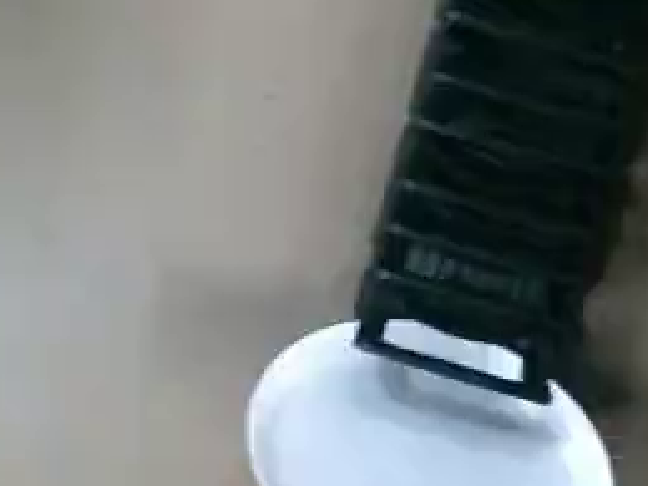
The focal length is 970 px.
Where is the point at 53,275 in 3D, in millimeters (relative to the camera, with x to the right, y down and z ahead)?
(-159, 20, 581)

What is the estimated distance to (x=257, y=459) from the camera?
448 millimetres

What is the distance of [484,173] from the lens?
1.679 ft

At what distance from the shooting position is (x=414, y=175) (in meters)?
0.513

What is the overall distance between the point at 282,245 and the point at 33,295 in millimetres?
153

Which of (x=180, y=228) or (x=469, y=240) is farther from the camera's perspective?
(x=180, y=228)

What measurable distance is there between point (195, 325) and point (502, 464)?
0.198 meters

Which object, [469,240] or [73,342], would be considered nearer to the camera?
[469,240]

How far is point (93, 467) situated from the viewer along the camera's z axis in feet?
1.951

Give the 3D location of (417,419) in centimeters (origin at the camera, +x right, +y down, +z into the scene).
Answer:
(5.0, 9.5, 51.1)

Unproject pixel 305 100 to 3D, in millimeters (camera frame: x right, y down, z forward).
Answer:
(-10, -79, 550)

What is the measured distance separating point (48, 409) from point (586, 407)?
12.74 inches

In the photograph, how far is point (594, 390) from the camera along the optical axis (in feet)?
1.808

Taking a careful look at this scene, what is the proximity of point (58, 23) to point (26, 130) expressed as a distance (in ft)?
0.209

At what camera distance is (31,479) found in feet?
1.970

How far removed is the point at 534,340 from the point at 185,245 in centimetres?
20.8

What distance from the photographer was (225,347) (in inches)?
22.62

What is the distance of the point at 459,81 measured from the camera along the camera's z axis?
0.502 meters

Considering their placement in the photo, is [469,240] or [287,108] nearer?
[469,240]

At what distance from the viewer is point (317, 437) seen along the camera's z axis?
0.484 meters

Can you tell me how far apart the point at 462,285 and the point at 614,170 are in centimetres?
10.1
